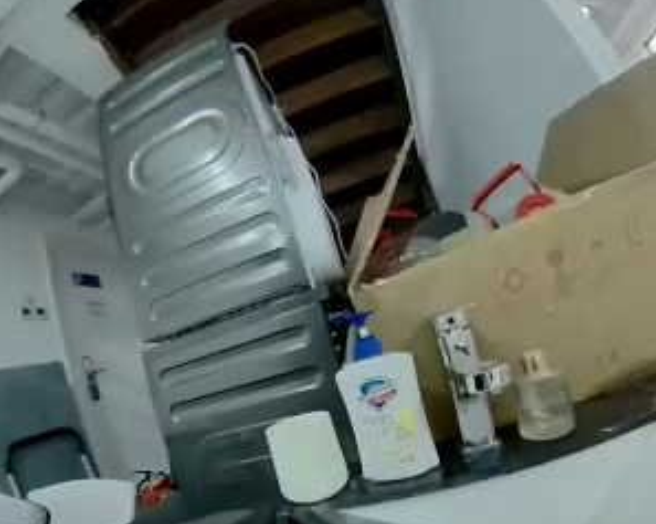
Which has the larger depth value, the spot at (45,215) or the spot at (221,149)?

The spot at (45,215).

Assess if the spot at (336,173) is at a larger distance from the camera than the spot at (557,418). Write 1 for yes and 0 for no.

1

Tell me if the spot at (336,151) is beyond 30 in from the camera. Write 1 for yes and 0 for no.

1

Distance of the spot at (305,275) from the lens?

29.8 in.

Quick one: depth of the spot at (257,189)?

32.0 in.

Next, the distance between the spot at (221,149) and the spot at (45,215).

93.7 in.

The spot at (336,151) is how far from the spot at (305,275)?

62.2 in.

